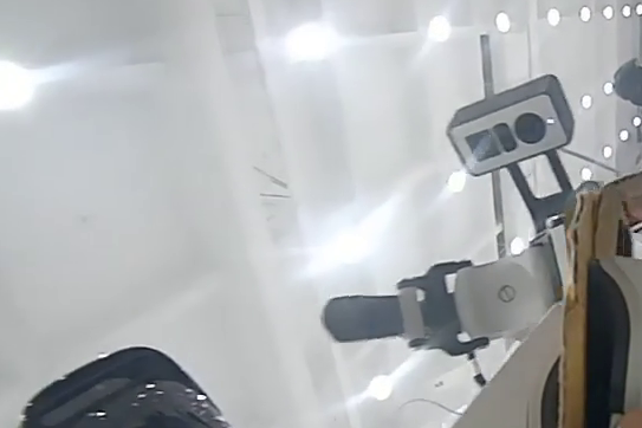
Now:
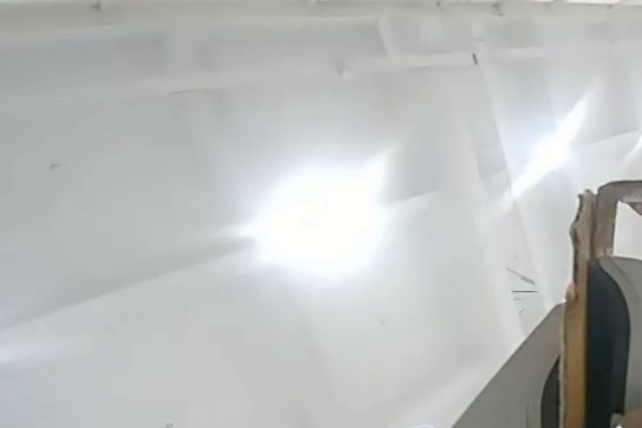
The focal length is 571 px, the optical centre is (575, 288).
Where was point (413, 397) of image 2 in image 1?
[124, 312]
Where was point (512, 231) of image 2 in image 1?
[264, 125]
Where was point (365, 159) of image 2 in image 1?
[66, 7]
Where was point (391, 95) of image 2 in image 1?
out of view
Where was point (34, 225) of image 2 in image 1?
out of view
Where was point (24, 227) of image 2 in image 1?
out of view
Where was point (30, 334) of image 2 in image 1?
out of view
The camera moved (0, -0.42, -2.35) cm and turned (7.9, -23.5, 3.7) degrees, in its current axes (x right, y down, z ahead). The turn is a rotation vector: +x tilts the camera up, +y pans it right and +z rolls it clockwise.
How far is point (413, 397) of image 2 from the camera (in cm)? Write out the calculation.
Same point in image 1: (124, 312)
Lens distortion: too large to triangulate
Depth by eye ≈ 439.3 cm
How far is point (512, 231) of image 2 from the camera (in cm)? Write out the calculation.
Same point in image 1: (264, 125)
Lens distortion: too large to triangulate
Depth by eye ≈ 500.7 cm
